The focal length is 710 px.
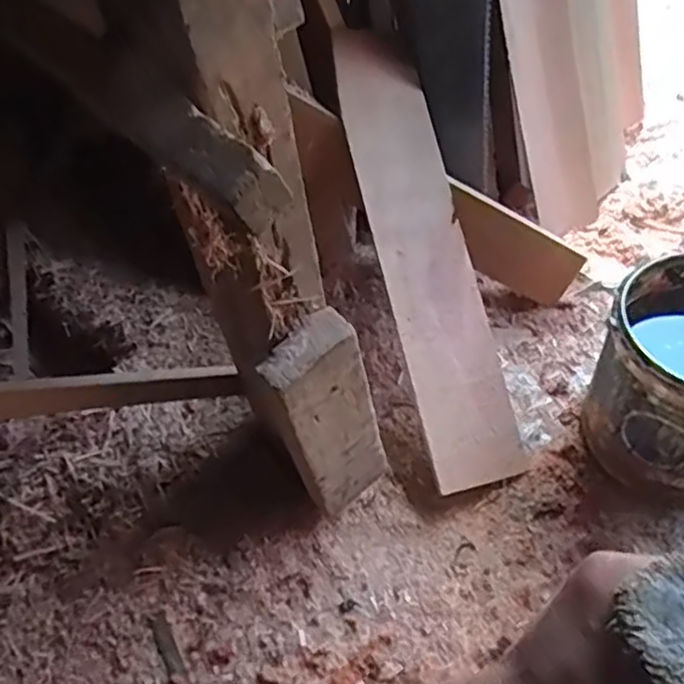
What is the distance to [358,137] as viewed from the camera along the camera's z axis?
0.79 metres

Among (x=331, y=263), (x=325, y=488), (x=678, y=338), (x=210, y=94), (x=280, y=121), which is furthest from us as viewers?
(x=331, y=263)

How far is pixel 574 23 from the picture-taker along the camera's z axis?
0.90 meters

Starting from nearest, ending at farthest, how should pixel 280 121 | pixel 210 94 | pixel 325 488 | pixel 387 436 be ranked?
1. pixel 210 94
2. pixel 280 121
3. pixel 325 488
4. pixel 387 436

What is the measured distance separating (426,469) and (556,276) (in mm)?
294

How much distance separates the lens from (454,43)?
818mm

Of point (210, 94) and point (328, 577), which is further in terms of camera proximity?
point (328, 577)

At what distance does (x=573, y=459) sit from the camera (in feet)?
2.49

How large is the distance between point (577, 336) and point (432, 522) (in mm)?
310

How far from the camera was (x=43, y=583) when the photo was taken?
65.9 centimetres

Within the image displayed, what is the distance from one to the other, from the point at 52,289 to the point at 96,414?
0.22m

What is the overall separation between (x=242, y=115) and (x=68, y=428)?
1.417 feet

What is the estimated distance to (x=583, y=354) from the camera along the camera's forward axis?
2.794 ft

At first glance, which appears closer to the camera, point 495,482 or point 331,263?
point 495,482

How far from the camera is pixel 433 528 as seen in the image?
0.72 metres

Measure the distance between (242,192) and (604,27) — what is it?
85.1cm

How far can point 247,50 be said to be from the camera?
351 mm

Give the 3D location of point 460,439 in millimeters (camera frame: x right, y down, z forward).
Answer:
(122, 100, 725)

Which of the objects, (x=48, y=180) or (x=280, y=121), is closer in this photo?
(x=280, y=121)

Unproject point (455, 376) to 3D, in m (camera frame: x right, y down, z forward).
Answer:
(0.120, 0.037, 0.745)

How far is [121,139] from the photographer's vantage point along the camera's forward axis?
0.84 m

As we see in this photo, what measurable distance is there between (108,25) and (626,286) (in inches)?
20.71

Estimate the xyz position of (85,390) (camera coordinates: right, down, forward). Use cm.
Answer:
(-20.8, 4.0, 57.4)
